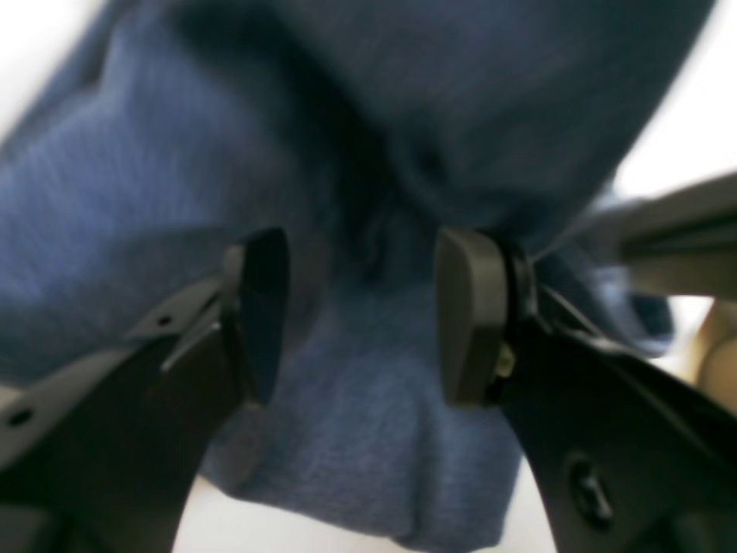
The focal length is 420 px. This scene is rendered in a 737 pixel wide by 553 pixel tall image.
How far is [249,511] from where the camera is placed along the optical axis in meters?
0.14

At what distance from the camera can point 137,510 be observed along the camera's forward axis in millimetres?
67

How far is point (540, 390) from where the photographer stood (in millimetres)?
80

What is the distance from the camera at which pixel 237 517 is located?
0.459ft

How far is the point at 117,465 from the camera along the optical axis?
0.207ft

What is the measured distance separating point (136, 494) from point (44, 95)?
0.14m

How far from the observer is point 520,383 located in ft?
0.28

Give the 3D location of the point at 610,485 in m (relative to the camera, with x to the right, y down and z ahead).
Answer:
(0.037, 0.032, 0.063)

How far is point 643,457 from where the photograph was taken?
5.7 cm

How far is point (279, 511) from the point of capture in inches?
5.68

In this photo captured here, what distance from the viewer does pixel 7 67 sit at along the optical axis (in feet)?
0.44

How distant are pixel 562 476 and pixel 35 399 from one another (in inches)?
3.34

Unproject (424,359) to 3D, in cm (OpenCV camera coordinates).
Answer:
(2.1, 3.1, 15.4)

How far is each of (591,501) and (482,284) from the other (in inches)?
1.62

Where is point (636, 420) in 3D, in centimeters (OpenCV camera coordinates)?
(3.8, 2.1, 5.9)
